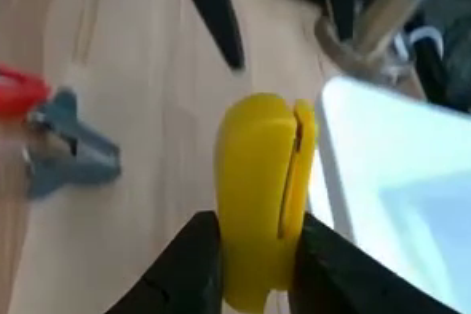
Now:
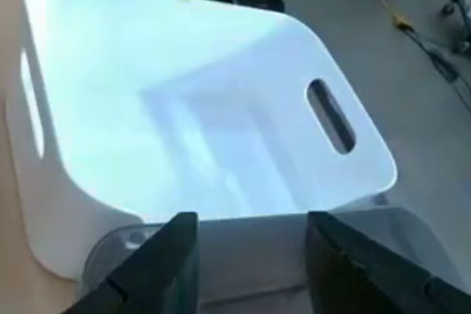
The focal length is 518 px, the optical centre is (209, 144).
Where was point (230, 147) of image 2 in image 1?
[460, 260]
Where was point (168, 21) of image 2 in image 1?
[427, 133]
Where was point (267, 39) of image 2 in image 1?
out of view
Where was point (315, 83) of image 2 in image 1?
out of view
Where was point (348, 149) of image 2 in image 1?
out of view
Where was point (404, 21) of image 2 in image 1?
out of view
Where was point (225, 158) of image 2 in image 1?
[456, 271]
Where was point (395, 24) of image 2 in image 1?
out of view
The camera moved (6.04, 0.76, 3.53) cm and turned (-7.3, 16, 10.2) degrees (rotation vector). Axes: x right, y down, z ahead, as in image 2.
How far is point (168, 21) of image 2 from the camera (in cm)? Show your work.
Same point in image 1: (427, 133)
Lens distortion: small
Corrected for the turn = (427, 133) rotated by (7.3, -16, -10.2) degrees = (263, 46)
Parallax in x = 263 − 168 = 95 px
Pixels from centre = 263 − 209 = 54 px
Depth = (focal length × move right − pixels from centre × move ahead) / parallax = (518 × 6.04 − 54 × 3.53) / 95 = (3128.72 − 190.62) / 95 = 2938.1 / 95 = 30.9 cm
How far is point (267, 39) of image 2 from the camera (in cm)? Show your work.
Same point in image 1: out of view, so can't triangulate
Depth by eye ≈ 34.8 cm
